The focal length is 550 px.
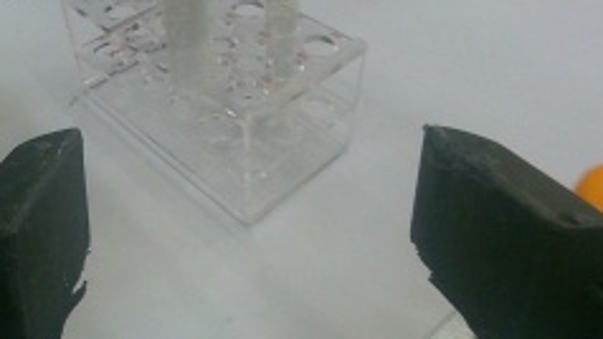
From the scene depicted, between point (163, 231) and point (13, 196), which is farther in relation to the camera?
point (163, 231)

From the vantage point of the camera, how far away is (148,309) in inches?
9.62

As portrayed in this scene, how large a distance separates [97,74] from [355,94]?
0.539 ft

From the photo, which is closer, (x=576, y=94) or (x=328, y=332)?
(x=328, y=332)

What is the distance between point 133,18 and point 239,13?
0.057 meters

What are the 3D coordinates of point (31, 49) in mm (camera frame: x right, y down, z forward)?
(-191, -86, 367)

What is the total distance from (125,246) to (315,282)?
0.311ft

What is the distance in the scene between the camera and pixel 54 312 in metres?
0.078

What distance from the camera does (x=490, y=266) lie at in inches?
3.42

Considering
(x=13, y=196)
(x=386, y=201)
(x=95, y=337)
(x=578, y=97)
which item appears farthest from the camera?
(x=578, y=97)

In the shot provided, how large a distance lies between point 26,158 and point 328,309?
190mm

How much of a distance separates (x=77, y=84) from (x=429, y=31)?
0.245 meters

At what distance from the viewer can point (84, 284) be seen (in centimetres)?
24.8

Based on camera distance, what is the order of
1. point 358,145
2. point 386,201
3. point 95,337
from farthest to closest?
1. point 358,145
2. point 386,201
3. point 95,337

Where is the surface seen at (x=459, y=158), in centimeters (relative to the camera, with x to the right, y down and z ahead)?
(2.5, -0.2, 9.4)

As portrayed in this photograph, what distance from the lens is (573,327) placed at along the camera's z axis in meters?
0.080

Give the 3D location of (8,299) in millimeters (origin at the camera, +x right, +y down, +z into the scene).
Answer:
(-37, 17, 65)

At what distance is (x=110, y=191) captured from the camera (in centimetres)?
28.8

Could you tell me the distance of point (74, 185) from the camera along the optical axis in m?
0.088

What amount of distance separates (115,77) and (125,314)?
17.1cm

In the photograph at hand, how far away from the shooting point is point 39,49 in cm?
36.7

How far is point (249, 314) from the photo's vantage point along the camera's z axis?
247mm

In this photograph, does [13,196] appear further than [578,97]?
No
